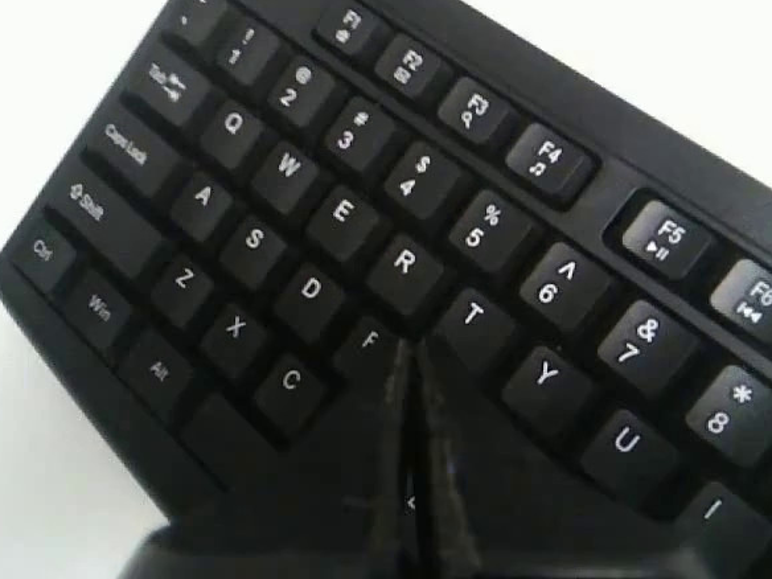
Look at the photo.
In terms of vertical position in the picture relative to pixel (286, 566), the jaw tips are further up.
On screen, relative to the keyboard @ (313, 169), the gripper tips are lower.
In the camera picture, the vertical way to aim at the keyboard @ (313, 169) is up.
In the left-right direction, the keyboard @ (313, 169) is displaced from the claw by 22 mm to the left.
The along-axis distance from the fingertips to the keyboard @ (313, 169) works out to 50 mm.
